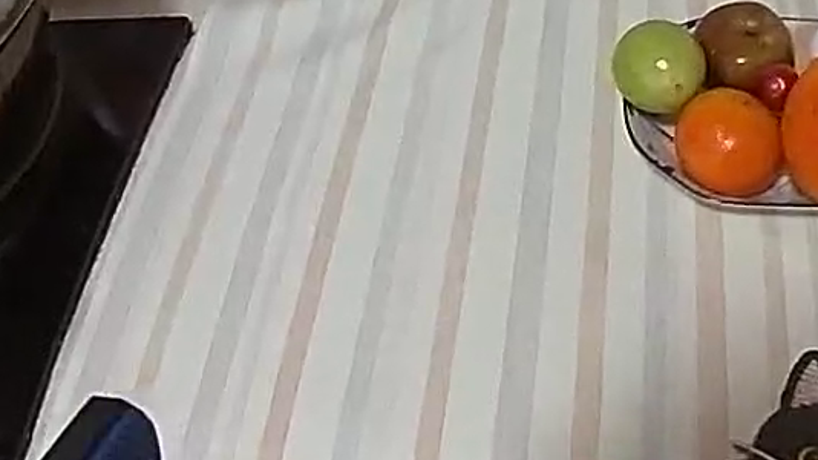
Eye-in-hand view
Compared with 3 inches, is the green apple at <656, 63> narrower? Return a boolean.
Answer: true
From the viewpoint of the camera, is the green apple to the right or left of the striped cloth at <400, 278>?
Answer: right
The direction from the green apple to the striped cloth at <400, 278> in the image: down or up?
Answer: down
